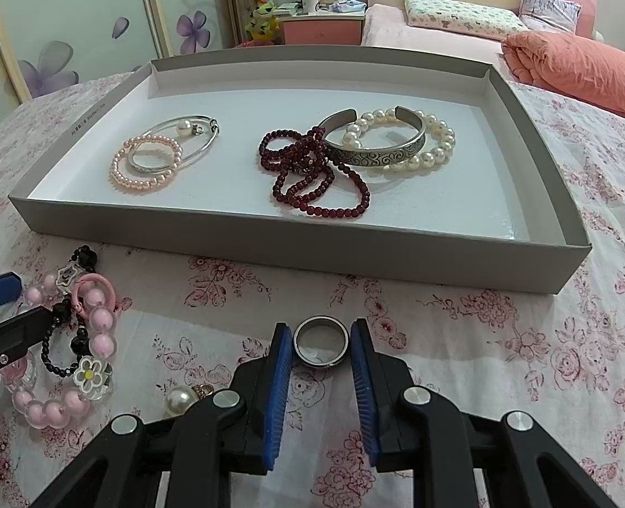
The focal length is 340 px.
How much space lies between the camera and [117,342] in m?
0.13

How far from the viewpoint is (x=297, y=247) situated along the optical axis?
133mm

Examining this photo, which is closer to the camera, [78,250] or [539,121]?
[78,250]

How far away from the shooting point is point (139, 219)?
0.454 ft

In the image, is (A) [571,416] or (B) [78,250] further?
(B) [78,250]

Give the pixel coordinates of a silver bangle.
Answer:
[206, 147]

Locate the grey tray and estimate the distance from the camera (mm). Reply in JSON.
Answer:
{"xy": [267, 244], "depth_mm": 136}

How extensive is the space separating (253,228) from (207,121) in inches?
5.86

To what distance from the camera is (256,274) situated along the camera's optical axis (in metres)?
0.15

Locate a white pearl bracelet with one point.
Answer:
[436,155]

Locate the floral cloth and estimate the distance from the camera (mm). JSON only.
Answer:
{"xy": [598, 387], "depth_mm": 99}

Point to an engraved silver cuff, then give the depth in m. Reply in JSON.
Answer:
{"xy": [378, 153], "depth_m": 0.174}

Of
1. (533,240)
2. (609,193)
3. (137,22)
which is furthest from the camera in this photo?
(137,22)

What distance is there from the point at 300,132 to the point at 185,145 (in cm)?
8.2

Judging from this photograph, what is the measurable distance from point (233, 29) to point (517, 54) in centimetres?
172.5

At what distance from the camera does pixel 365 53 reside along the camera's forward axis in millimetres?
247

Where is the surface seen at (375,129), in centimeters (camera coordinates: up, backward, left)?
(8.3, -21.2, -4.1)

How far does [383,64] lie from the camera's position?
250 millimetres

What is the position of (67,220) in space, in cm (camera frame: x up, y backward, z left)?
(1.8, -15.5, 13.9)

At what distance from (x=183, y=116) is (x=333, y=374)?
0.22 m

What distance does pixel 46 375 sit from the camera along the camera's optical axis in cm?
12.0

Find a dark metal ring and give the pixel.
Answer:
(316, 362)

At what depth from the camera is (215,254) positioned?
15.0 cm
